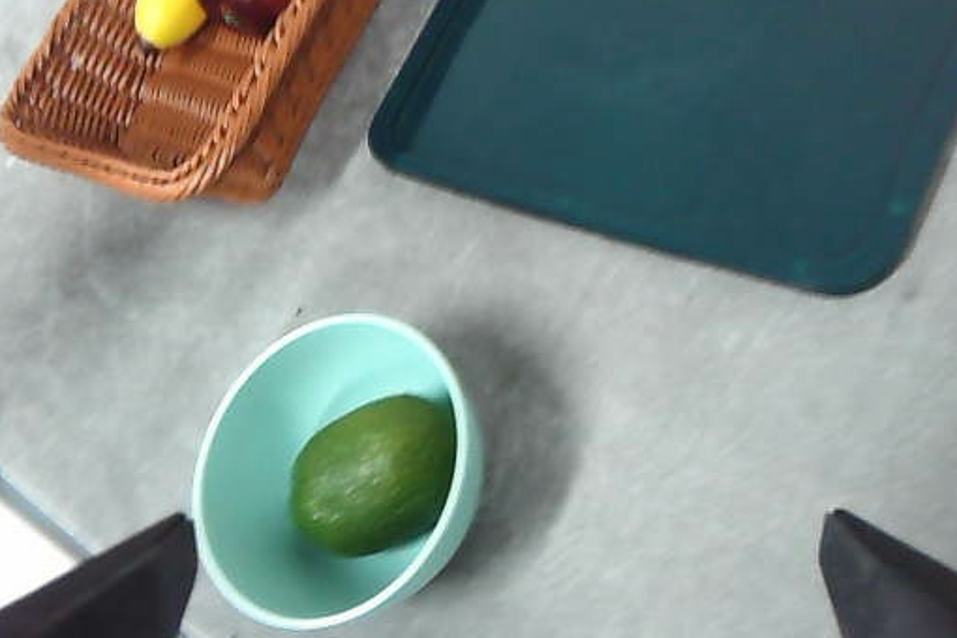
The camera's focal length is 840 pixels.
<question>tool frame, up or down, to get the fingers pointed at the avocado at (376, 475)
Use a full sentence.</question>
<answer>In gripper coordinates, pointing straight at the avocado at (376, 475) requires the gripper to move down.</answer>
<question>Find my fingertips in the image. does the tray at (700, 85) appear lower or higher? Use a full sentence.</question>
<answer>The tray at (700, 85) is higher in the image.</answer>
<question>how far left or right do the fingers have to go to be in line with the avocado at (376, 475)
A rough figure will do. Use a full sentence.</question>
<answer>Measured sideways from the fingers, the position of the avocado at (376, 475) is 2 in to the left.</answer>
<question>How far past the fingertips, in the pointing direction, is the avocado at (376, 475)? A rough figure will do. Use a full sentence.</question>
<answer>Only counting the approach direction, the avocado at (376, 475) is forward of the fingertip plane by 7 in.</answer>
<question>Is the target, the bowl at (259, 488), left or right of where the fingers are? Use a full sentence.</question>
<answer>From the hand's current position, the bowl at (259, 488) is to the left.</answer>
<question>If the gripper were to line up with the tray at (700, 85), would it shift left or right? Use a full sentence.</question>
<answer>With the gripper as reference, the tray at (700, 85) sits to the right.</answer>
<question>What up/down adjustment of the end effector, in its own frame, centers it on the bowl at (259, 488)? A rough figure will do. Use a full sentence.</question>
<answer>The up/down offset of the bowl at (259, 488) from the tool axis, in the gripper's frame, is 5 in down.</answer>
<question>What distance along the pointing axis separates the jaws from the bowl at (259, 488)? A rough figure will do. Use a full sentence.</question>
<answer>The forward offset of the bowl at (259, 488) from the gripper's fingertips along the approach axis is 8 in.</answer>
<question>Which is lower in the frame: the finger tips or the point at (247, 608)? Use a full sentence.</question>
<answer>The point at (247, 608) is lower in the frame.</answer>
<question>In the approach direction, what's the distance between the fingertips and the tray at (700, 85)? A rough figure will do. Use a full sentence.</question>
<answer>Looking down the gripper's axis, the fingertips are behind the tray at (700, 85) by 11 in.</answer>
